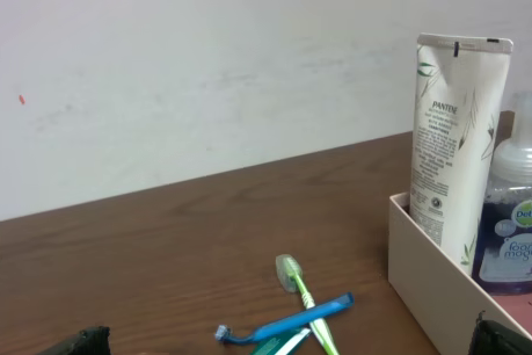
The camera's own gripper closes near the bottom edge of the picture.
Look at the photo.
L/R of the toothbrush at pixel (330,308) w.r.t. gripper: right
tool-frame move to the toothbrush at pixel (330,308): right 4.0 cm, down 14.0 cm and forward 17.6 cm
